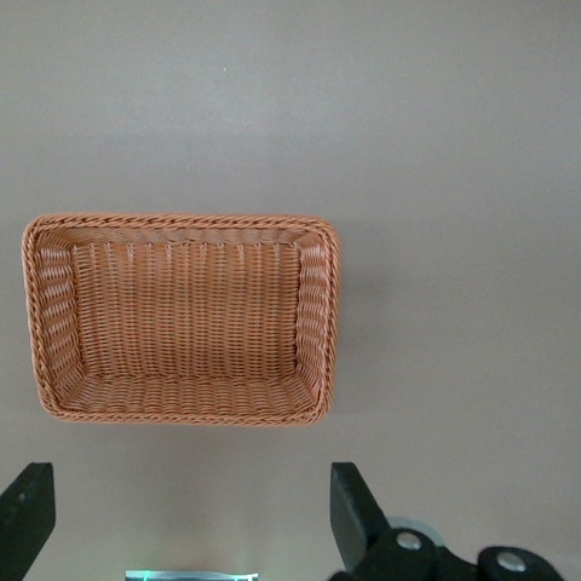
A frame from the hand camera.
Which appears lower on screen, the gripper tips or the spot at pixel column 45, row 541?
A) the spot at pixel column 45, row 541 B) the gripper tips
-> A
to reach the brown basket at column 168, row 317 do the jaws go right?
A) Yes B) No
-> B
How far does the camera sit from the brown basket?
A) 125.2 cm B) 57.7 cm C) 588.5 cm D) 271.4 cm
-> B
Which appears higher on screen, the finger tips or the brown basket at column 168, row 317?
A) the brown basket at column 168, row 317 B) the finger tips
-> A
